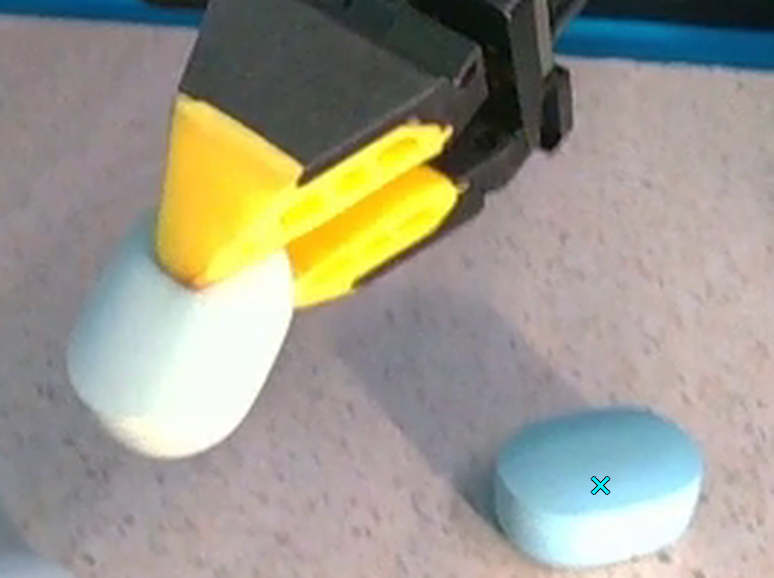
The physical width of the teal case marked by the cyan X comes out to 42mm.
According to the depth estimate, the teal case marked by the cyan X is 316mm from the camera.
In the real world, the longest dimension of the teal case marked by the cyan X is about 61mm.
